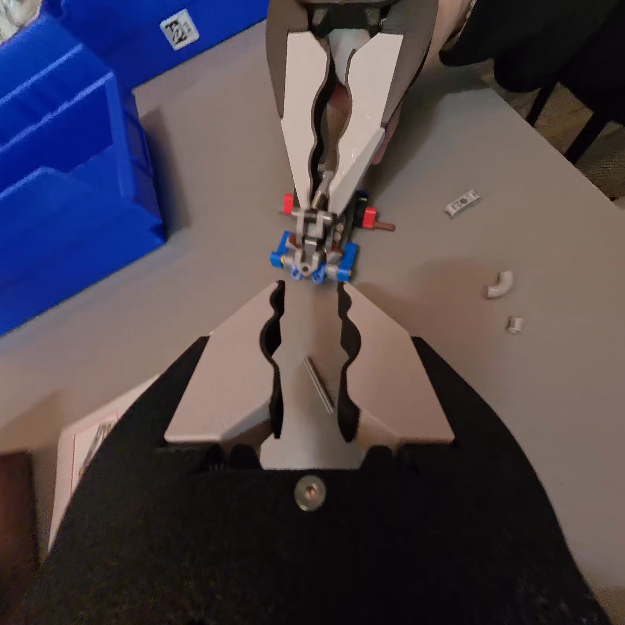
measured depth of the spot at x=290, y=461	6.8 inches
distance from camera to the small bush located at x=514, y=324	6.1 inches
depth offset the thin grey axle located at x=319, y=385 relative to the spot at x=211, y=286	-2.1 inches
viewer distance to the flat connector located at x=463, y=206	7.2 inches
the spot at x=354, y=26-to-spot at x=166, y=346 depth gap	2.9 inches
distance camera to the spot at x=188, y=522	1.8 inches
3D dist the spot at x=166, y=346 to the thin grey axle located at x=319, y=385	5.5 inches
